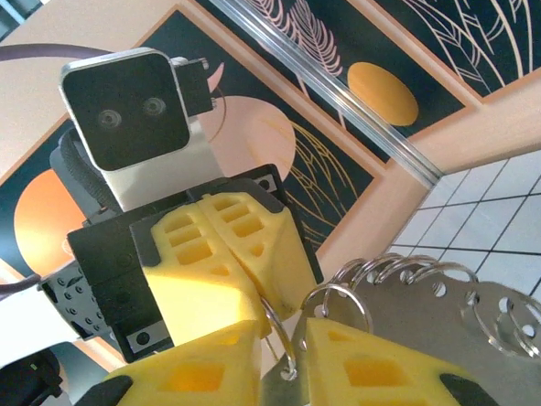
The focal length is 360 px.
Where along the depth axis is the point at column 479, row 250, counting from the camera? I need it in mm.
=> 511 millimetres.
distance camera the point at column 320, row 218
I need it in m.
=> 0.835 metres.
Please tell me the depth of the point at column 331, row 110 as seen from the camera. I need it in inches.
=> 33.8 inches.
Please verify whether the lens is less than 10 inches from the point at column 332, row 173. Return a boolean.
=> False
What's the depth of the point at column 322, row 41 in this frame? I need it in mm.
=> 753 millimetres.
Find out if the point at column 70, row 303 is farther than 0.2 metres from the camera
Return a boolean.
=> True
